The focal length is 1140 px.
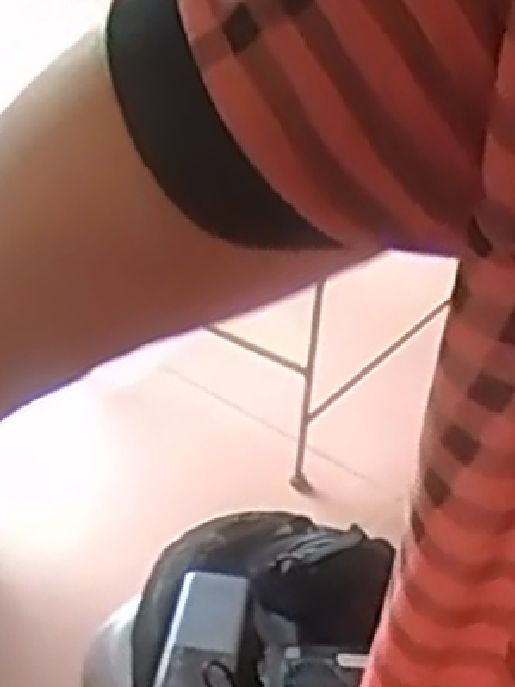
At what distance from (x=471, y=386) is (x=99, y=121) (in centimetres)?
9.8

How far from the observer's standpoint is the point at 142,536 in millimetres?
1430

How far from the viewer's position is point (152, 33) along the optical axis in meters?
0.248

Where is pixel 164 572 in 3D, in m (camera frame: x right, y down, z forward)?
(-0.074, 0.182, 0.894)

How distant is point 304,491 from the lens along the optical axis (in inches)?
58.45

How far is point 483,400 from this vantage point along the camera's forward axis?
253mm

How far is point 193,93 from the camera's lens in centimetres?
24.9

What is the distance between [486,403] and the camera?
0.829 feet

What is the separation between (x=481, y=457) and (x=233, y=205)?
79 millimetres

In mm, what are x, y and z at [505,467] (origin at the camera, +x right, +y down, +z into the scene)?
(56, 28, 261)

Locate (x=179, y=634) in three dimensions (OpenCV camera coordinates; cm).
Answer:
(-5.5, 20.9, 80.2)

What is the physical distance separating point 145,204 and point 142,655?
638 millimetres

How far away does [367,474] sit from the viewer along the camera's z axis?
145.8cm

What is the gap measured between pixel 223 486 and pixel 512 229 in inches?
49.93

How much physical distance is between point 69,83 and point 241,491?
1.283 metres

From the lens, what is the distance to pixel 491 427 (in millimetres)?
255

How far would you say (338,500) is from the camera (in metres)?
1.470

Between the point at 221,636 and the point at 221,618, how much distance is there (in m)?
0.014
